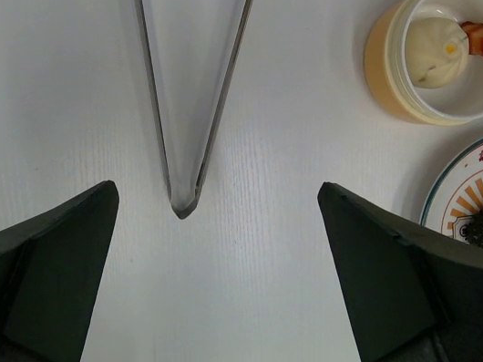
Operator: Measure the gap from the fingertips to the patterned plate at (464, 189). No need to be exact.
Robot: 30cm.
